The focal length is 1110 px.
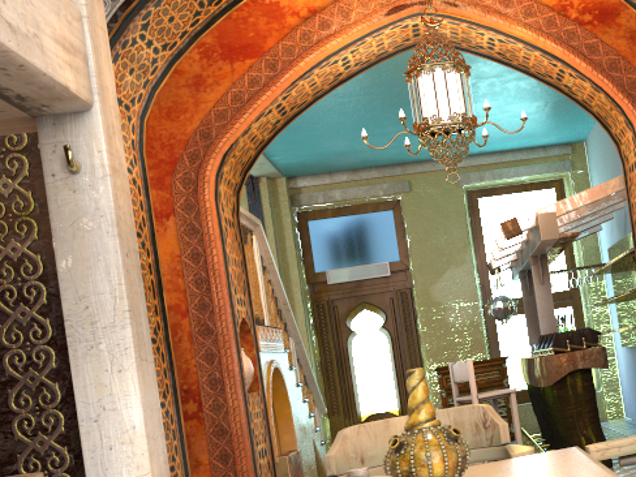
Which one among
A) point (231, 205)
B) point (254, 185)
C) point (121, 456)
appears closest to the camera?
point (121, 456)

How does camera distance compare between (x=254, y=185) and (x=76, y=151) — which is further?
(x=254, y=185)

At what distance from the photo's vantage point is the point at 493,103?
14.1 metres

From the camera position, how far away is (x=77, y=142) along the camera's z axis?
4.63 m

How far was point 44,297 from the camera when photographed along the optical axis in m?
6.76

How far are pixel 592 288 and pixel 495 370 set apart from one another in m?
2.05

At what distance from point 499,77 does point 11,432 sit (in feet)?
24.9

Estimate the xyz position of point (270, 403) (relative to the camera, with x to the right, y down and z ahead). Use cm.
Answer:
(-39, 153, 1105)

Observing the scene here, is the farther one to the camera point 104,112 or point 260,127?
point 260,127

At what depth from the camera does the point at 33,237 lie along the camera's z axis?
680 centimetres

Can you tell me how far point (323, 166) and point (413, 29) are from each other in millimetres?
6783

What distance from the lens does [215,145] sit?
32.7ft

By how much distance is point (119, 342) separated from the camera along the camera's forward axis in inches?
179

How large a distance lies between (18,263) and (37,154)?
59 centimetres

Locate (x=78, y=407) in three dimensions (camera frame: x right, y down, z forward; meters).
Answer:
(-0.80, 0.62, 4.53)

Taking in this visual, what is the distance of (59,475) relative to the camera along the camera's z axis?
6.65m

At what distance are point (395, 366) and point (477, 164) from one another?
3334 mm

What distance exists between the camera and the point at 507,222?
35.9ft

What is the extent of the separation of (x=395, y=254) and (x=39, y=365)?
11338mm

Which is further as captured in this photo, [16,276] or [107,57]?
[16,276]

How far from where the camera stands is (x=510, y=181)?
1759 cm

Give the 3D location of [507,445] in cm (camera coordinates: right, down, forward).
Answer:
(67, 75, 408)

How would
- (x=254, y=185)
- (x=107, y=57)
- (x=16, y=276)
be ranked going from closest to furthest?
(x=107, y=57)
(x=16, y=276)
(x=254, y=185)
